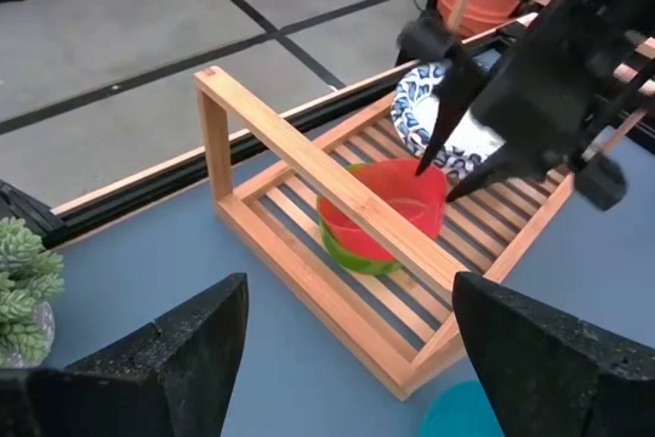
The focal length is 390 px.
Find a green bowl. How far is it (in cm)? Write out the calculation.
Position in the image: (346, 259)
Opposite edges: (322, 238), (388, 273)
Span in pixels = sqrt((388 - 322)^2 + (273 - 238)^2) = 75 px
Real span ≈ 7.0 cm
Distance = focal length * real span / span in pixels = 390 * 7.0 / 75 = 36.4 cm
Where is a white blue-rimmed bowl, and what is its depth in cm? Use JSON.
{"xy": [456, 155], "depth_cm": 42.3}
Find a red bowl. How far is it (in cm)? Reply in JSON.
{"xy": [414, 193], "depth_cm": 37.5}
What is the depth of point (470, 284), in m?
0.098
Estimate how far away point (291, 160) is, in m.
0.249
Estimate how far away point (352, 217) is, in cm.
23.4
